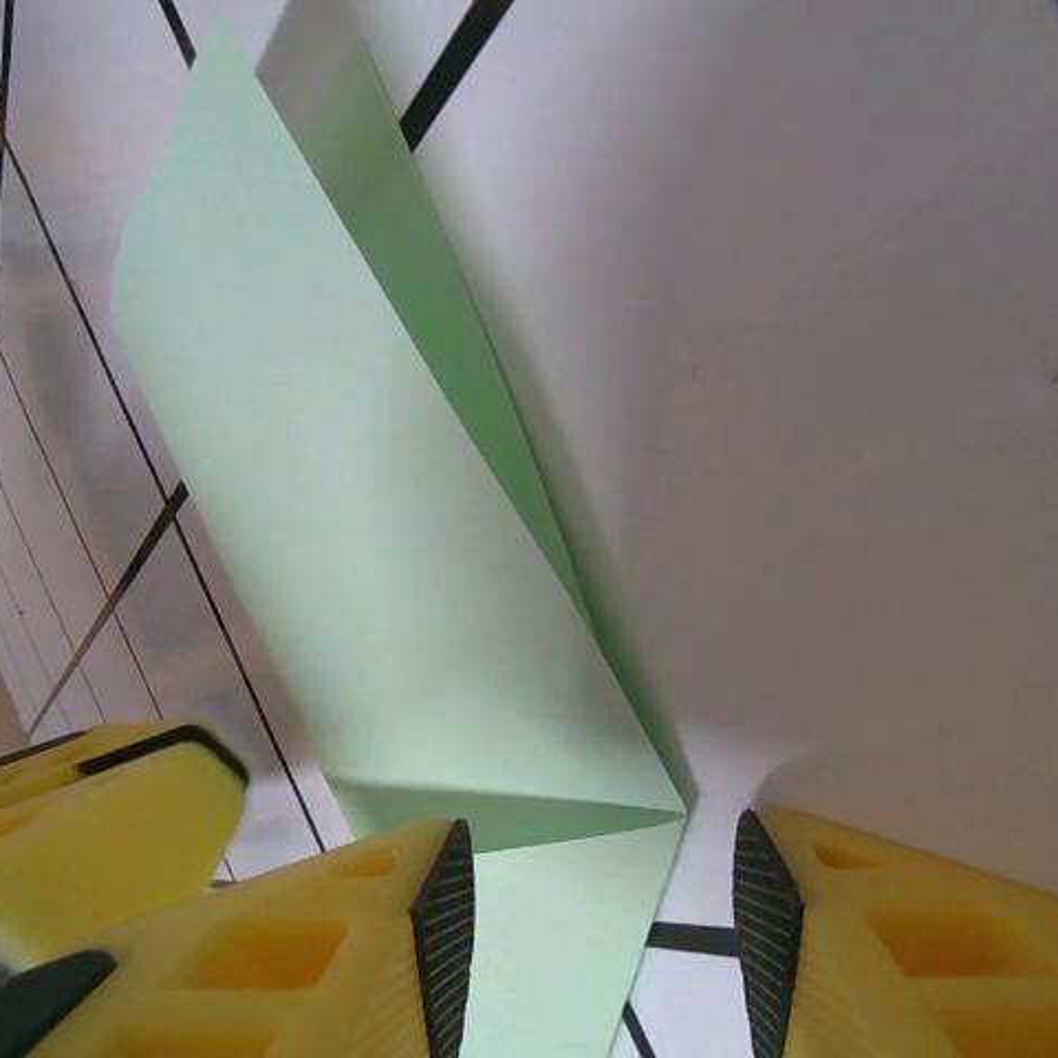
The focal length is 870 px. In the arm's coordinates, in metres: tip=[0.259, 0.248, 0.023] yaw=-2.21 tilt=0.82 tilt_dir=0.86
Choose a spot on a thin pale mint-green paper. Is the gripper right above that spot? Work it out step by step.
Thin pale mint-green paper: at (437, 655)
Going straight down, the gripper lands at: (678, 807)
Offset right in the picture ≈ -0.044 m
Offset up in the picture ≈ 0.002 m
Picture right, in the arm's axes = (cos(yaw), sin(yaw)) = (cos(-2.21), sin(-2.21)) = (-0.597, -0.803)
Picture up, in the arm's axes = (-sin(yaw), cos(yaw)) = (0.803, -0.597)
Move = offset right × picture right + offset up × picture up = -0.044 × (-0.597, -0.803) + 0.002 × (0.803, -0.597) = (0.028, 0.034) m
Goal = tip + move = (0.259, 0.248) + (0.028, 0.034) = (0.287, 0.282) m
Length of the move = √(0.028² + 0.034²) = 0.044 m
Lined up (within 0.02 m)? 0.044 ≥ 0.02, so no
